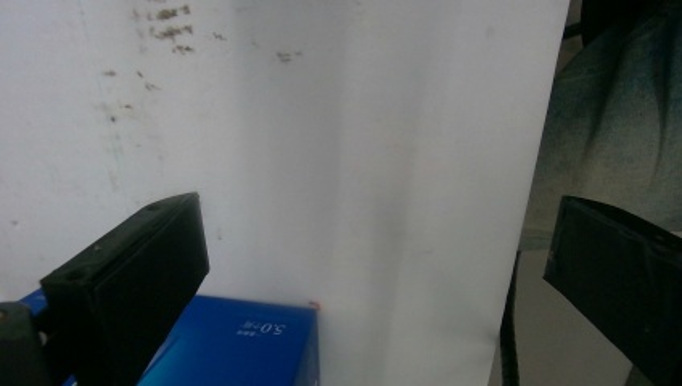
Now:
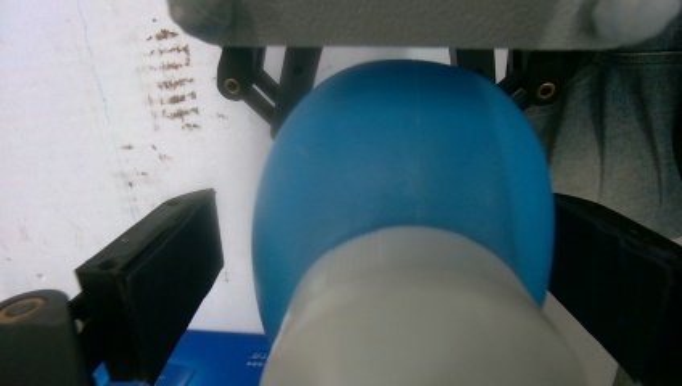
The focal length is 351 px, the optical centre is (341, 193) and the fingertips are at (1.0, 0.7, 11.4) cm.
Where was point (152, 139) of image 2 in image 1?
[137, 64]
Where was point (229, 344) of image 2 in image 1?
[217, 311]
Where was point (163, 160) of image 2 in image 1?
[150, 90]
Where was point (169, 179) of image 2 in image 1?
[157, 114]
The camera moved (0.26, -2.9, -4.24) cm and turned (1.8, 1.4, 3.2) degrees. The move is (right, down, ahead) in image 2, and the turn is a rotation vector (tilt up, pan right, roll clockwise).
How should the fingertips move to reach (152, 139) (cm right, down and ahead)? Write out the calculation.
In image 1: (137, 64)
Lens distortion: small
Without the rotation = (137, 64) rotated by (-1.8, -1.4, -3.2) degrees = (121, 86)
Shift in y = 86 − 139 = -53 px
Pixels from centre = 86 − 193 = -107 px
Depth = (focal length × move down − pixels from centre × move ahead) / shift = (351 × (-2.9) − (-107) × (-4.24)) / (-53) = (-1017.9 − 453.68) / (-53) = -1471.58 / (-53) = 27.8 cm
Right of the camera ≈ -15.2 cm
Down from the camera ≈ -4.3 cm
From the fingertips = (right, down, depth) − fingertips = (-15.2, -4.3, 27.8) − (1.0, 0.7, 11.4) = (-16.2, -5.0, 16.4) cm
If I closed now, would that point be between the fingertips? no
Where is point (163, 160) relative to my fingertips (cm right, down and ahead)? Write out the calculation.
In image 1: (150, 90)
Lens distortion: small
Without the rotation = (150, 90) rotated by (-1.8, -1.4, -3.2) degrees = (135, 112)
Shift in y = 112 − 160 = -48 px
Pixels from centre = 112 − 193 = -81 px
Depth = (focal length × move down − pixels from centre × move ahead) / shift = (351 × (-2.9) − (-81) × (-4.24)) / (-48) = (-1017.9 − 343.44) / (-48) = -1361.34 / (-48) = 28.4 cm
Right of the camera ≈ -14.6 cm
Down from the camera ≈ -2.7 cm
From the fingertips = (right, down, depth) − fingertips = (-14.6, -2.7, 28.4) − (1.0, 0.7, 11.4) = (-15.6, -3.4, 17.0) cm
If I closed now, would that point be between the fingertips? no
